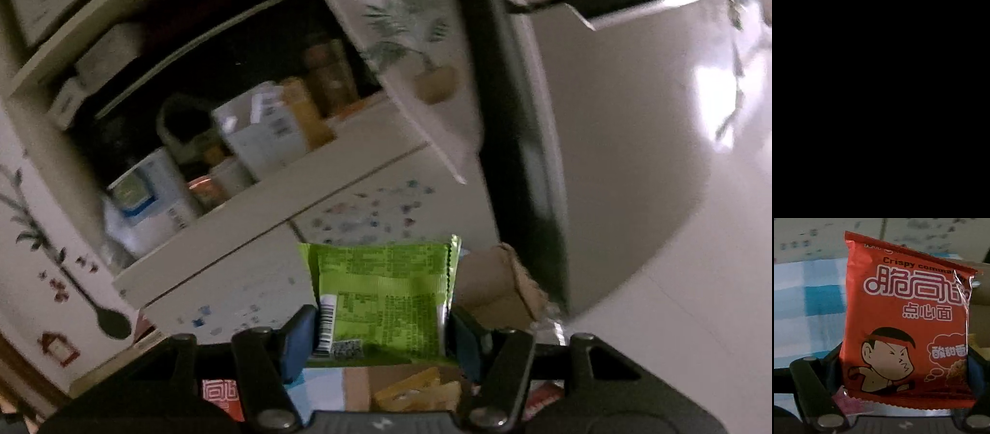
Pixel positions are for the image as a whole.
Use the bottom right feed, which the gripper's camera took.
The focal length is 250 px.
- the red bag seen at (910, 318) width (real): 6.5 centimeters
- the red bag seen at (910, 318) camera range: 12.5 centimeters
